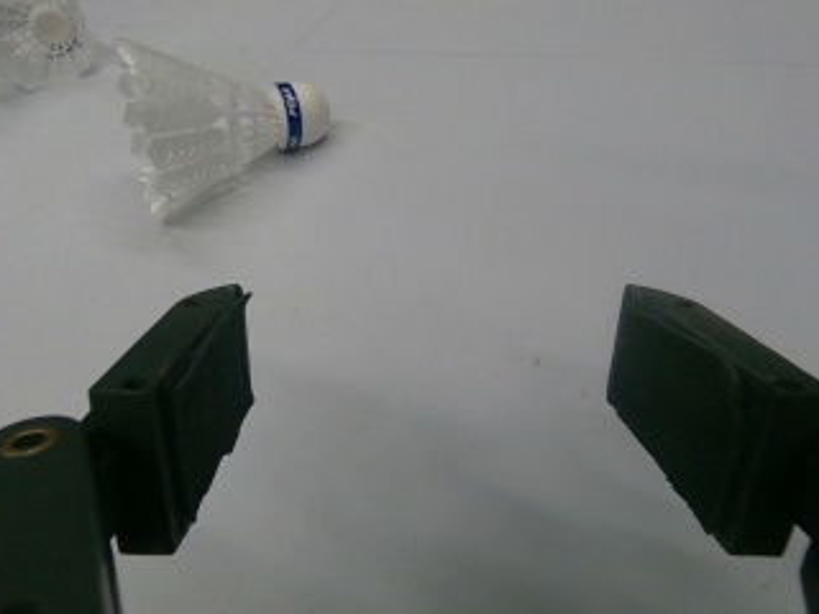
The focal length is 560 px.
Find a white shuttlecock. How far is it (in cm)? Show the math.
Location: (208, 121)
Edge pixels: (133, 130), (313, 88)
Size in the image = sqrt((313 - 133)^2 + (130 - 88)^2) = 185 px
Actual size ≈ 7.1 cm
Depth = focal length * actual size / size in the image = 560 * 7.1 / 185 = 21.5 cm
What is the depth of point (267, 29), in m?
0.335
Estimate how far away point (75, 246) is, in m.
0.211
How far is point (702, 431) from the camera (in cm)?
7.6
